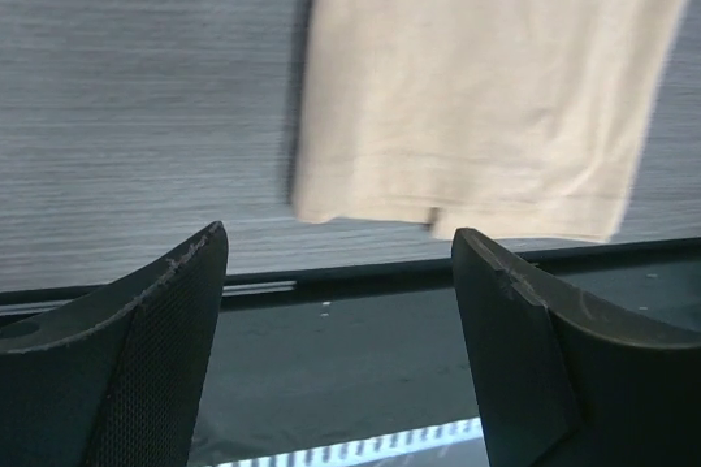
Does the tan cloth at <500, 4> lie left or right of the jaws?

Right

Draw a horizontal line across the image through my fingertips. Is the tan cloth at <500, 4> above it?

Yes

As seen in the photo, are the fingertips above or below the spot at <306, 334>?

Above

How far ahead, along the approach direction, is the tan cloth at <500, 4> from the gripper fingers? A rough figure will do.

About 0.13 m

